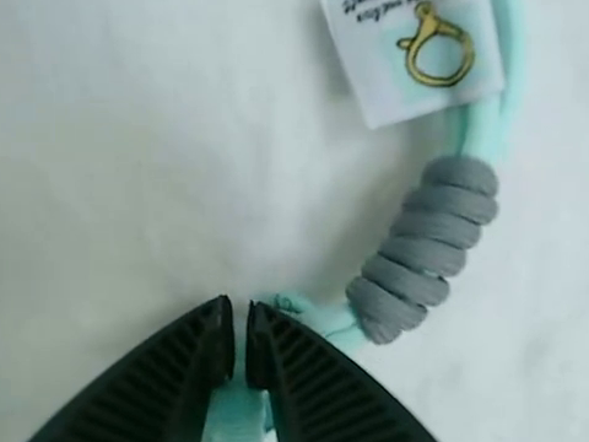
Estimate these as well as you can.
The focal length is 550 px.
(1) Tell me the distance between the grey coil at pixel [426, 247] and the white tag at pixel [414, 38]. Say it as you would aloud.
Solution: forty-four millimetres
(2) how wide would u say the grey coil is
Say it as you would aloud.
Solution: seventeen millimetres
(3) Longest side of the grey coil — how long? Say it as you would aloud.
Solution: forty-five millimetres
(4) What depth would a depth sensor at the camera report for the grey coil? Say it as you would aloud.
Solution: one hundred eighteen millimetres
